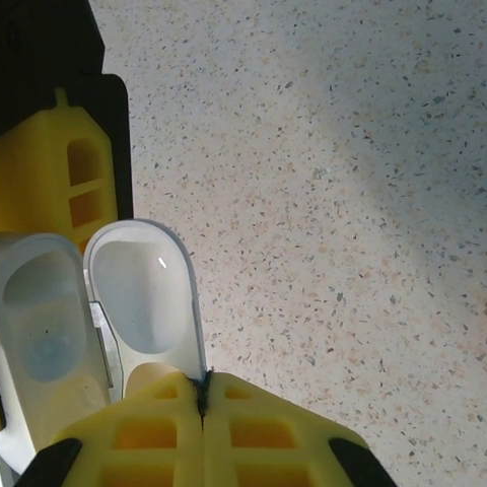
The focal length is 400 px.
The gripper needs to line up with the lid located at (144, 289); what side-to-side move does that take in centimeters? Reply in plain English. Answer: Roughly 1.4cm left.
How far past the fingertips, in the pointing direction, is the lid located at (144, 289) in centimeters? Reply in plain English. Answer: Still 0.8cm.
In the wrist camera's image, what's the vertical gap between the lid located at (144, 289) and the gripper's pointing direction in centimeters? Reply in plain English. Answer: 2.4cm up in the tool frame.
